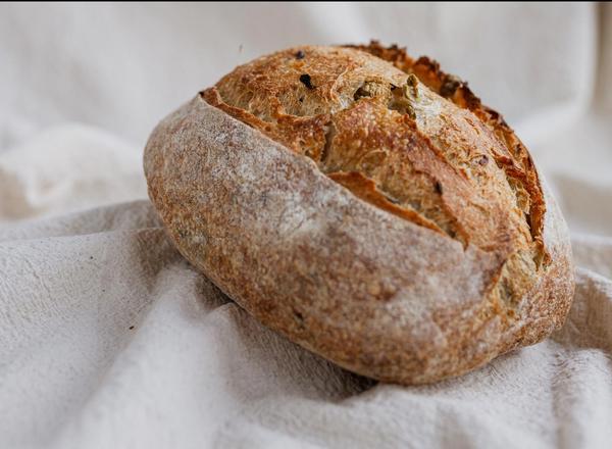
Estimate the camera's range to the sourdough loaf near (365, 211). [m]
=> 0.545 m
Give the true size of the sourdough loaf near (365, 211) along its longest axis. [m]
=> 0.210 m
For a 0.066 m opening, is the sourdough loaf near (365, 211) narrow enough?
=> no
